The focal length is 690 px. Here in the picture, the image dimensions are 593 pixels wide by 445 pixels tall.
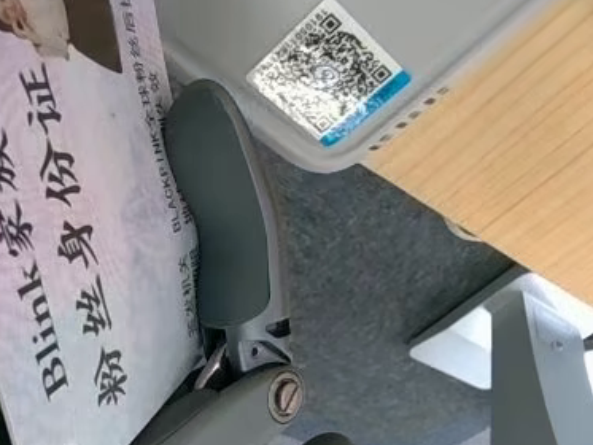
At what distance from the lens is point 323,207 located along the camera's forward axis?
1.22 m

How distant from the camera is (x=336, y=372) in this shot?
155.4cm

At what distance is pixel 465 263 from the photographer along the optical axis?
135.4 cm

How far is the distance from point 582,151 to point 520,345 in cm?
117.3

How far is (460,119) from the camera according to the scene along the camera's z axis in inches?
7.07

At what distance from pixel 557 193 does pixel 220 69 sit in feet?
0.39

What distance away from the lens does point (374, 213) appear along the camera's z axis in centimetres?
124.1

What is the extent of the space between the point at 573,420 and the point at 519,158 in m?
1.18

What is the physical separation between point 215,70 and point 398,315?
4.428ft

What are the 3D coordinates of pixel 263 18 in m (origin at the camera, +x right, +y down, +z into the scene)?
(-0.006, -0.035, 0.121)

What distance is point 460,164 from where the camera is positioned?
7.47 inches

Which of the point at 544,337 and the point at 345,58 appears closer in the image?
the point at 345,58

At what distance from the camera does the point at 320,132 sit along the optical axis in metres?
0.14

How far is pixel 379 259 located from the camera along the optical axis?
131.7cm

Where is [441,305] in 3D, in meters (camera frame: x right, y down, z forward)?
(0.295, 0.173, 1.429)

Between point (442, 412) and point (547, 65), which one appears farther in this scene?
point (442, 412)

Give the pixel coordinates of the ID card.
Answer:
[27,170]

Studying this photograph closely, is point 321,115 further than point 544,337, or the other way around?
point 544,337
